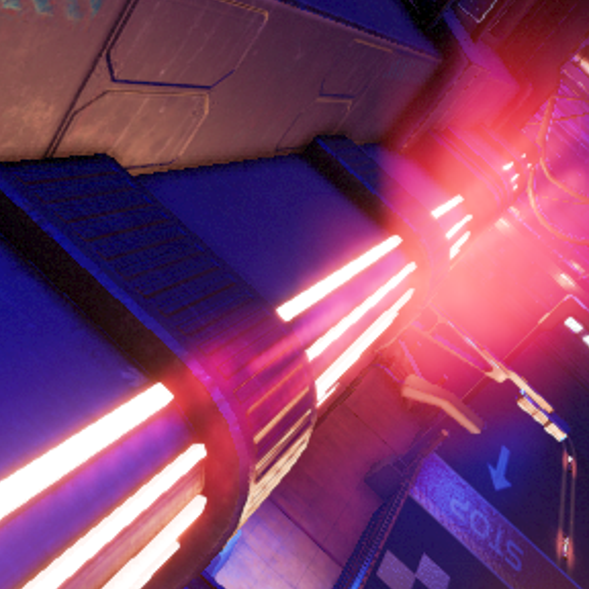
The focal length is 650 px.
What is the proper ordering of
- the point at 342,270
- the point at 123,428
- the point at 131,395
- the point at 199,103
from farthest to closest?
the point at 342,270, the point at 199,103, the point at 131,395, the point at 123,428

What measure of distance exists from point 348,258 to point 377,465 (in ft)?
51.9

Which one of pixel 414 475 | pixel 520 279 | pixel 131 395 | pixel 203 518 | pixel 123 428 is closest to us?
pixel 123 428

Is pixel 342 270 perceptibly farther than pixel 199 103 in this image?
Yes

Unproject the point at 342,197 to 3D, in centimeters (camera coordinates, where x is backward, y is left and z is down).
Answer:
(-305, -24, -46)

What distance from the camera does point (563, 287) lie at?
120 feet

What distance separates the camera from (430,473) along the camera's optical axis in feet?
64.2

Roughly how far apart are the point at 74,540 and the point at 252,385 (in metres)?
0.50

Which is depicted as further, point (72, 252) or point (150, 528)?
point (72, 252)

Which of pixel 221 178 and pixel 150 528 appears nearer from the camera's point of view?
pixel 150 528

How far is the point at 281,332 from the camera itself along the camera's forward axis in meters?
1.73

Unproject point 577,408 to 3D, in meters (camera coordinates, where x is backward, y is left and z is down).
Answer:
(-30.93, -14.23, 5.65)

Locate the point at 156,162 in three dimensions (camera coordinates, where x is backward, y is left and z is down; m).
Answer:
(-2.12, 0.41, -0.41)

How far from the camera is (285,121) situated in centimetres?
269

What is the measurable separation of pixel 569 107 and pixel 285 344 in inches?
1440

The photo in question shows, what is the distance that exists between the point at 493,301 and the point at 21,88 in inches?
1386

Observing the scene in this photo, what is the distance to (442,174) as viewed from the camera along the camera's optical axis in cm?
448

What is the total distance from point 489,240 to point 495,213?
117ft

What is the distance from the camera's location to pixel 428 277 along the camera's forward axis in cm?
307

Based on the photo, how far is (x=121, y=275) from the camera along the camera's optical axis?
151cm

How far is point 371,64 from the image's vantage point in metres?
2.97

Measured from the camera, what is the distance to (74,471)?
122 cm

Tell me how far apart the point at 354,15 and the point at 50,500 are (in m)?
2.14
